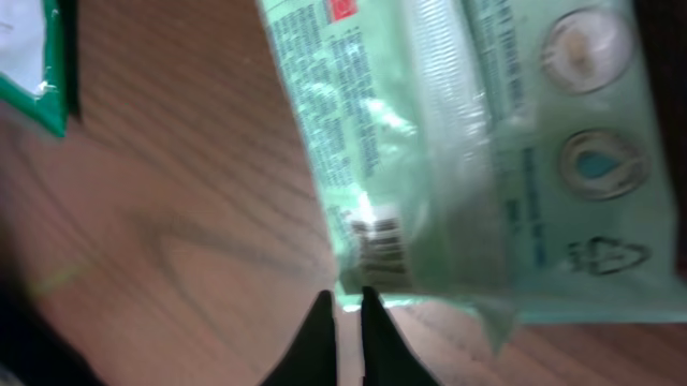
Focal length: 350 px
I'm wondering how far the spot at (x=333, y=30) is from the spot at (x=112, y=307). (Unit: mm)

Around 214 mm, point to point.

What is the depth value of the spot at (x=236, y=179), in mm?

It's about 131 mm away.

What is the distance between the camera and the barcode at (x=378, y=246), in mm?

That's 83 mm.

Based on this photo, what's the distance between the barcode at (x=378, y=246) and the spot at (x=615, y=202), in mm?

approx 47 mm

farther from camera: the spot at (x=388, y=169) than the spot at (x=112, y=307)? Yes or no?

no

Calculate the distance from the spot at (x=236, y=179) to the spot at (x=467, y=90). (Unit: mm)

It comes to 92 mm.

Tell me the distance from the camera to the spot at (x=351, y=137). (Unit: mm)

Its depth is about 77 mm.

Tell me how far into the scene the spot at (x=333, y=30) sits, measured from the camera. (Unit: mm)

About 72 mm from the camera.

